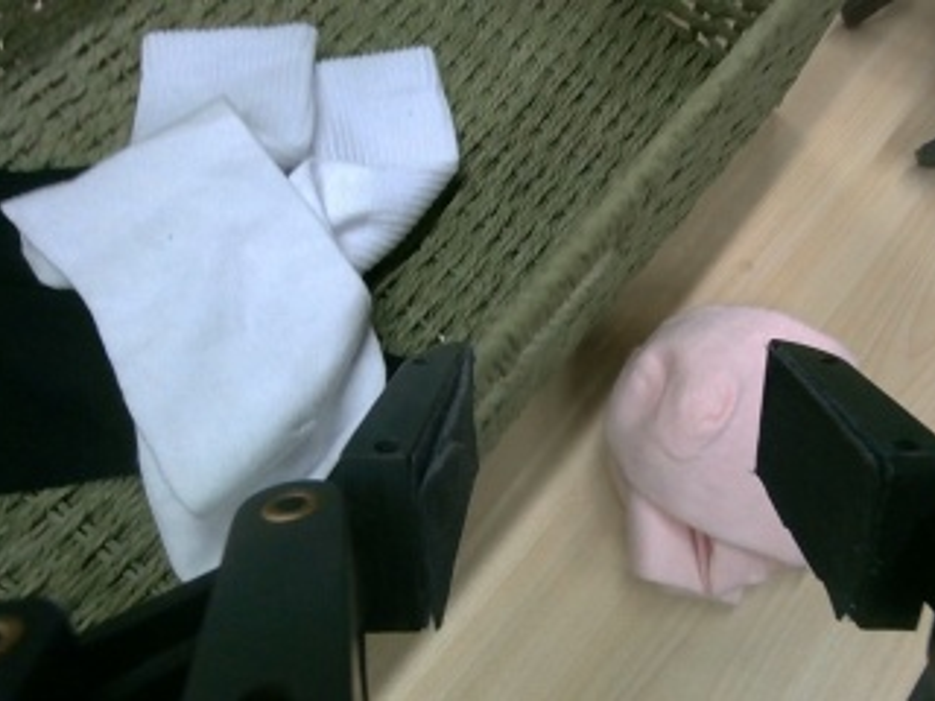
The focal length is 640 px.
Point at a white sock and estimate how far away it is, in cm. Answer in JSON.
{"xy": [182, 235], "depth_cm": 21.8}
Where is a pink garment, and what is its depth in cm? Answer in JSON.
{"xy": [711, 541], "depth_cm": 22.7}
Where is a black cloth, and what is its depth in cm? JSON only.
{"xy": [36, 422], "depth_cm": 21.1}
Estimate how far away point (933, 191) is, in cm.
30.1
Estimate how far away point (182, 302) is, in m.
0.21
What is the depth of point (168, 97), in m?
0.25
